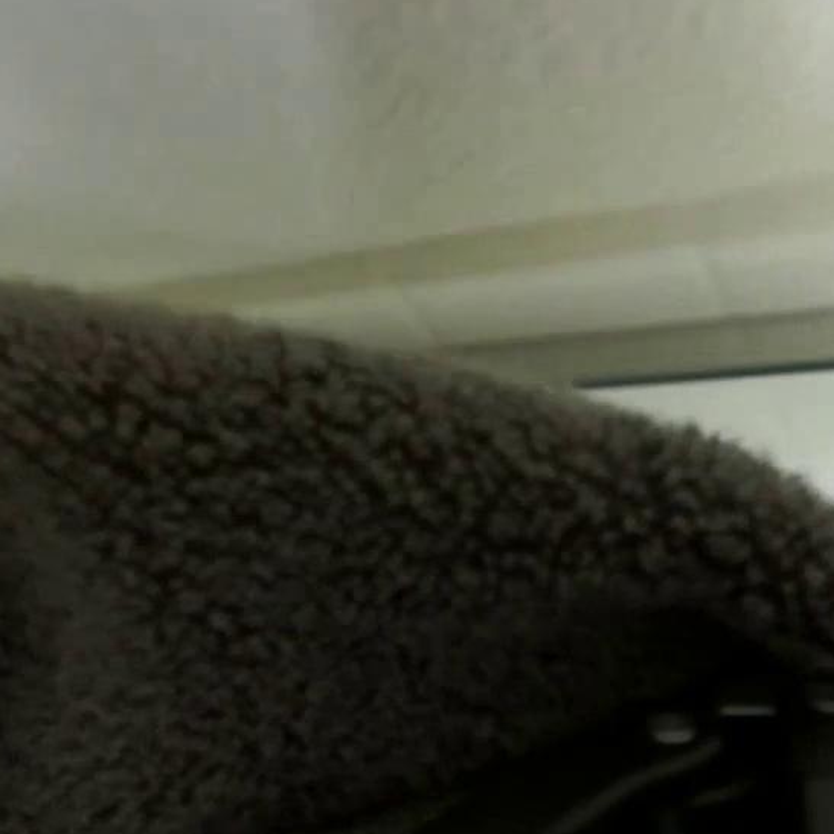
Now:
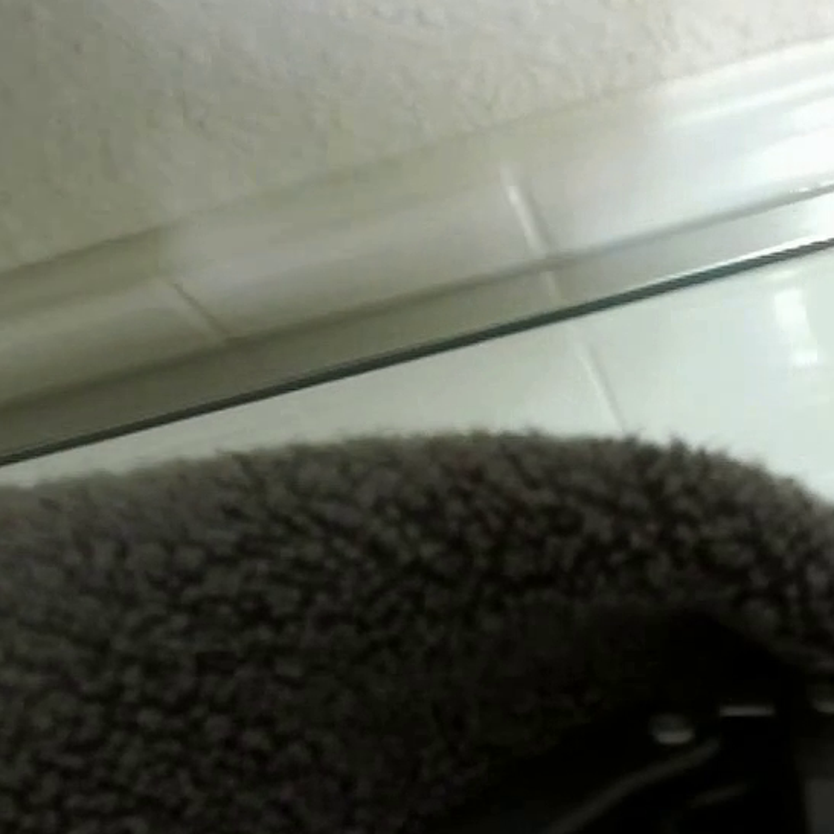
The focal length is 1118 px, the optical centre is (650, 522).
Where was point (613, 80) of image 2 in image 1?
out of view
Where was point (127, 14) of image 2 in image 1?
out of view
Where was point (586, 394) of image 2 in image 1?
out of view
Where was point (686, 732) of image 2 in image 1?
on the gripper
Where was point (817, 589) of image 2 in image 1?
on the gripper
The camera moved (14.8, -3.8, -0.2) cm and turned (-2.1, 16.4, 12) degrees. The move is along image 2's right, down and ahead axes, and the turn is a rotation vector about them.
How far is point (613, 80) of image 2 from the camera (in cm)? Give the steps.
Match in image 1: out of view, so can't triangulate
Estimated depth ≈ 30.0 cm
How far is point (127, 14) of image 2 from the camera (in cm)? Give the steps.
Match in image 1: out of view, so can't triangulate
Estimated depth ≈ 25.2 cm
